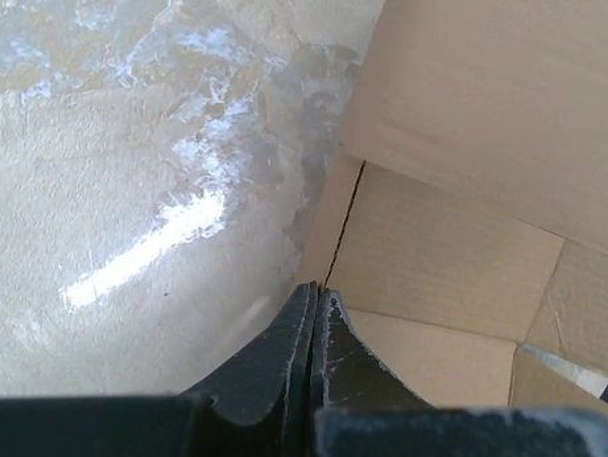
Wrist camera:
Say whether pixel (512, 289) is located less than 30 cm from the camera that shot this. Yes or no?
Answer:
yes
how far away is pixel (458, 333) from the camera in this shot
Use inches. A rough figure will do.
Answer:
8 in
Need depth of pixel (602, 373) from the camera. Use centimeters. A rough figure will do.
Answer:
22 cm
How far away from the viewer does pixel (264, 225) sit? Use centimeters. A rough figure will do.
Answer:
21 cm
